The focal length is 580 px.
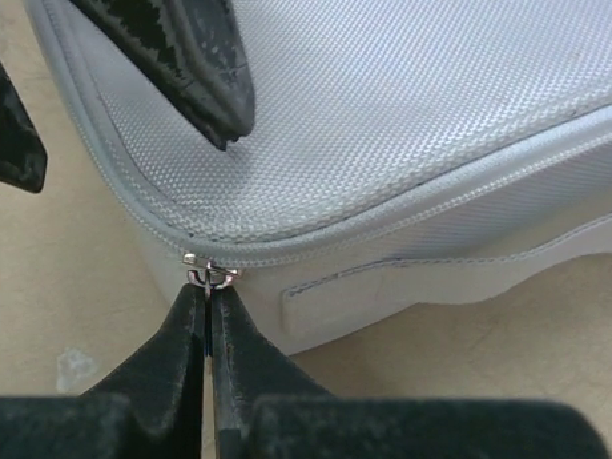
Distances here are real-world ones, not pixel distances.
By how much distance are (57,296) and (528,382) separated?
0.177m

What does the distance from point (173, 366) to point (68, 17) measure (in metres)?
0.106

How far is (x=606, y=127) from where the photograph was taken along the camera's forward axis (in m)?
0.147

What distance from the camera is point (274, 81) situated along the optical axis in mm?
147

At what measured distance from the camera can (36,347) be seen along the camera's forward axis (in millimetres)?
210

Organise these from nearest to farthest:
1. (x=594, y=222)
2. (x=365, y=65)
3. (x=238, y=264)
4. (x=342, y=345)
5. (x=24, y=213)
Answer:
(x=238, y=264)
(x=365, y=65)
(x=594, y=222)
(x=342, y=345)
(x=24, y=213)

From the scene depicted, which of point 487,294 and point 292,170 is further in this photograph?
point 487,294

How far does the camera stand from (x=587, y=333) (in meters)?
0.218

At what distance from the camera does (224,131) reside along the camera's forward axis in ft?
0.390

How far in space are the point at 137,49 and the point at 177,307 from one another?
0.055 metres

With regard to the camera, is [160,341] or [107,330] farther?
[107,330]

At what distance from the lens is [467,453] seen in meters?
0.034

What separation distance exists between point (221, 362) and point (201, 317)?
2.3 cm

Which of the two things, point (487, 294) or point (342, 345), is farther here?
point (342, 345)

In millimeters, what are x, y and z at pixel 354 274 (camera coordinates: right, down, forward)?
(12, 12, 156)

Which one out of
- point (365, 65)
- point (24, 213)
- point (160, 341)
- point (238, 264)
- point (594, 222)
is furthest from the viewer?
point (24, 213)

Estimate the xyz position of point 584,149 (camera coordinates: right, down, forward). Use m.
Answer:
(0.064, -0.019, 0.147)

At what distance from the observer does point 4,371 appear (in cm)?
20.5

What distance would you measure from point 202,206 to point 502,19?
0.094 m

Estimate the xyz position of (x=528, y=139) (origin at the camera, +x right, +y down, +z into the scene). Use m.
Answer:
(0.050, -0.021, 0.143)

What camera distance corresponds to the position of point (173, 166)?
0.444 feet

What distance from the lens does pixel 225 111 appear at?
0.112m
